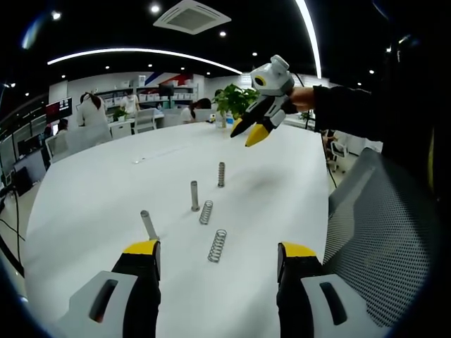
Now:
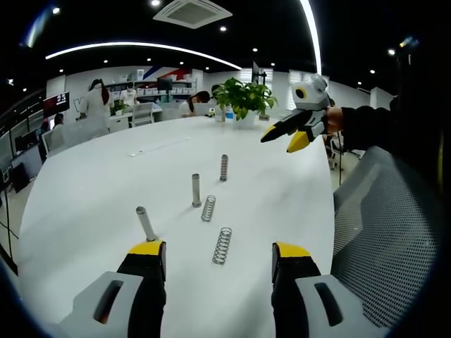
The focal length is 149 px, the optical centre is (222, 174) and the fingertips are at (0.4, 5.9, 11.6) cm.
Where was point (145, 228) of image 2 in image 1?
[148, 230]
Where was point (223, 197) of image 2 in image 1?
[221, 202]
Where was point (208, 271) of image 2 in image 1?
[204, 269]
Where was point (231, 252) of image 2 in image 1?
[226, 252]
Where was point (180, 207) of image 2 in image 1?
[181, 211]
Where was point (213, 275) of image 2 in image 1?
[209, 272]
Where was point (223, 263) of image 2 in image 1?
[218, 261]
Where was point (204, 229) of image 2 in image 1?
[202, 231]
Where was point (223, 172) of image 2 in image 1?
[220, 178]
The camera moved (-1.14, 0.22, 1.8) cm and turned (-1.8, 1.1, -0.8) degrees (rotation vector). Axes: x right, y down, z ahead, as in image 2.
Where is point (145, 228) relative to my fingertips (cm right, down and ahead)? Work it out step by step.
Match in image 1: (148, 230)
Lens distortion: too large to triangulate
Estimated depth ≈ 15.5 cm
Right of the camera ≈ -9.3 cm
Down from the camera ≈ 6.5 cm
From the fingertips = (right, down, depth) - fingertips = (-9.3, 6.5, 15.5) - (0.4, 5.9, 11.6) = (-9.7, 0.6, 3.9) cm
Between the fingers? no
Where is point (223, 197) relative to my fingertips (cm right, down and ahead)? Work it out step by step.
Match in image 1: (221, 202)
Lens distortion: small
Corrected for the turn = (221, 202) rotated by (1.8, -1.1, 0.8) degrees = (218, 197)
Parallax in x = 218 - 223 = -5 px, too small to triangulate
Estimated depth ≈ 27.4 cm
Right of the camera = (x - centre x) × depth / focal length = (223 - 222) × 27.4 / 149 = 0.2 cm
Down from the camera = (y - centre y) × depth / focal length = (197 - 174) × 27.4 / 149 = 4.2 cm
From the fingertips = (right, down, depth) - fingertips = (0.2, 4.2, 27.4) - (0.4, 5.9, 11.6) = (-0.2, -1.7, 15.8) cm
Between the fingers? no
